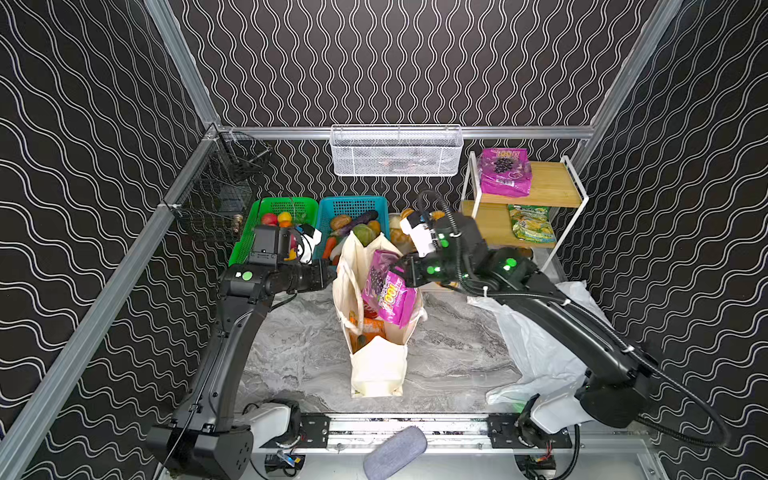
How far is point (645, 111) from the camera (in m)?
0.776
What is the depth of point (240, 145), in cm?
100.7
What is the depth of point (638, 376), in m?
0.399
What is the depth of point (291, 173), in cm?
110.6
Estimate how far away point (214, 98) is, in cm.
88.4
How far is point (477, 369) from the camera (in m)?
0.865
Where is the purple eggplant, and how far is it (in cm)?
(371, 215), 116.0 cm
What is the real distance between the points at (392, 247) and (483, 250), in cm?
31.9
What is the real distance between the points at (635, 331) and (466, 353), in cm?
43.7
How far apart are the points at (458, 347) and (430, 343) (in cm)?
8.4
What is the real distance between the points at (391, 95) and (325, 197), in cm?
46.3
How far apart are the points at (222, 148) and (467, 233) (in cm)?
85.4
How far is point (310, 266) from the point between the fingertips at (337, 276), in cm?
10.2
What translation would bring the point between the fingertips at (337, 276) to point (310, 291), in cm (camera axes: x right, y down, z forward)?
-4.1, 2.4, -9.1
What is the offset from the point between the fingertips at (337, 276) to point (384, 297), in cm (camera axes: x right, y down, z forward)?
11.5, 4.4, -5.2
